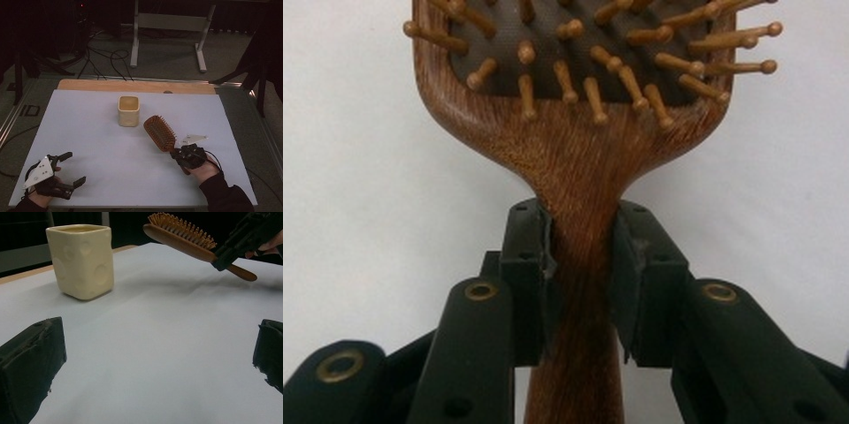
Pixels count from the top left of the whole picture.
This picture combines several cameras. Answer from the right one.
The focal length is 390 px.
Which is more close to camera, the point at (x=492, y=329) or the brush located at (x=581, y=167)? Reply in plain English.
Looks like the point at (x=492, y=329).
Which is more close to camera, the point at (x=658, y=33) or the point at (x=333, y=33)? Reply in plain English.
Looks like the point at (x=658, y=33).
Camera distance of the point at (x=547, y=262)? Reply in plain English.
Looks like 7.8 centimeters.
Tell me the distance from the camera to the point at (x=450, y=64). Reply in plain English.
I'd estimate 7.8 centimeters.
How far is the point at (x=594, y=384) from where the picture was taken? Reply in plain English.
Close to 8.1 centimeters.
